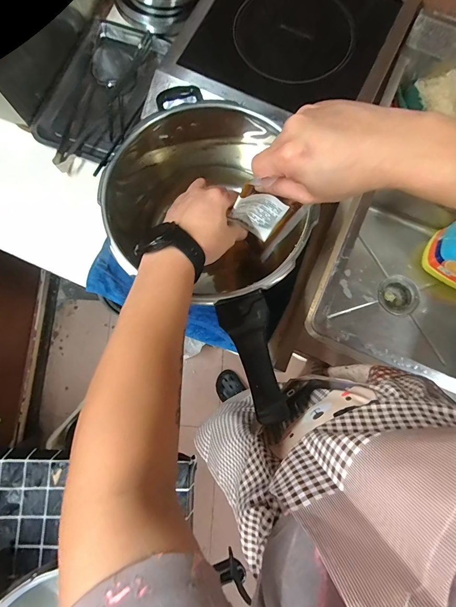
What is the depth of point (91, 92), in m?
0.63
